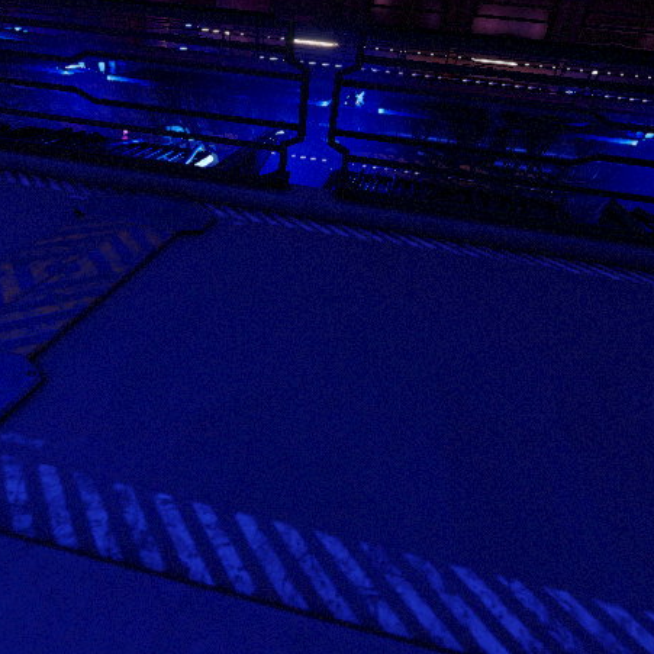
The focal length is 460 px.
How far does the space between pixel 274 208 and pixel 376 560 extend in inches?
128

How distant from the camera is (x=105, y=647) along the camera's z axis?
1046 millimetres

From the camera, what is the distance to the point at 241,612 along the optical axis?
116 cm

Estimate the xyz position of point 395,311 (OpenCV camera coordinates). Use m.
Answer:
(0.41, -0.09, 2.90)

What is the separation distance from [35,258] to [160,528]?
2215 mm

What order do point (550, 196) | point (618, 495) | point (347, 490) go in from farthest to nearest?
1. point (550, 196)
2. point (618, 495)
3. point (347, 490)

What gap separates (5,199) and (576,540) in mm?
4483

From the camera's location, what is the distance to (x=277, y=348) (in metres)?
2.42

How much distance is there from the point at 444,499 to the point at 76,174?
4.28 m

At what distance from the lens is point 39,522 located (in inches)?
56.5

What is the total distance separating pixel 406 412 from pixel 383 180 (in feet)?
15.9

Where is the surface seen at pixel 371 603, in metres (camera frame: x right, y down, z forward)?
(0.13, 0.84, 1.37)

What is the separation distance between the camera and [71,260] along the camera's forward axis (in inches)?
115

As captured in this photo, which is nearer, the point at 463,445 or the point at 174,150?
the point at 463,445

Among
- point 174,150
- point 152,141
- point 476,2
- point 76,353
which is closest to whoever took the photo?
point 76,353

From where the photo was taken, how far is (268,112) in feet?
50.8

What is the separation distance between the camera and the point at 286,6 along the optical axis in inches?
976

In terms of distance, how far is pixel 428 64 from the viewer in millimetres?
3607

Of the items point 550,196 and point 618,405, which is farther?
point 550,196

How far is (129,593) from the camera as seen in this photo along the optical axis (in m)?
1.16

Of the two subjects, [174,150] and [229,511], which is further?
[174,150]

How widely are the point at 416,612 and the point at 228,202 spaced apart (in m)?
3.60

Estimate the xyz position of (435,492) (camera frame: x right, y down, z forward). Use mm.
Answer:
(407, 632, 1759)
